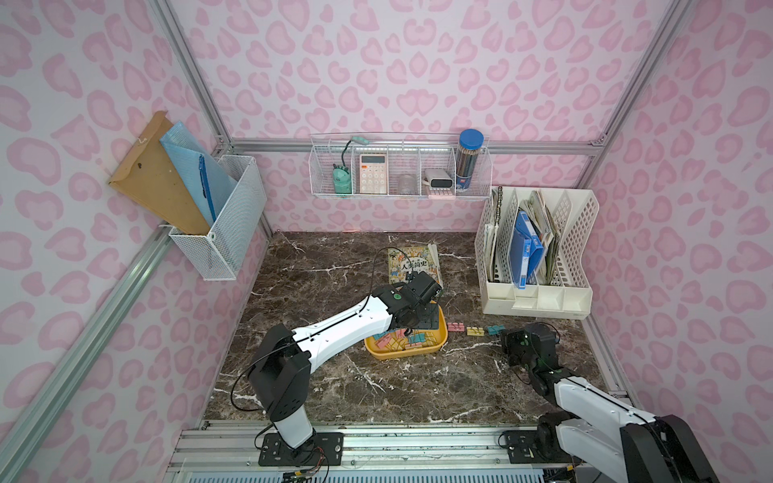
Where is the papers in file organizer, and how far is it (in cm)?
(534, 208), 96.8 cm
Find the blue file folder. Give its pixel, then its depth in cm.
(526, 251), 88.3 cm
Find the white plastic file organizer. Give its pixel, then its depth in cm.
(531, 243), 87.2 cm
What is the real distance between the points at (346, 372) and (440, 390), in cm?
27.3
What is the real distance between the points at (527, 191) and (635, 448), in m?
0.745
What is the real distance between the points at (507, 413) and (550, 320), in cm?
34.0
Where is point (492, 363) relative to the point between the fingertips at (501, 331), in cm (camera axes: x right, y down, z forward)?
-3.6, 8.8, -2.1
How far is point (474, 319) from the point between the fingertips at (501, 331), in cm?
10.0
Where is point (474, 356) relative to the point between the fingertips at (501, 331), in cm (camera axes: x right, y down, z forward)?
-8.4, 7.3, -0.7
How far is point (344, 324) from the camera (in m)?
0.519
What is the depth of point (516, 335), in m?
0.803
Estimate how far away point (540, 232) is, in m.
0.905
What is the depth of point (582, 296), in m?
0.975
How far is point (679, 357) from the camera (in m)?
0.749
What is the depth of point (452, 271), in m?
1.111
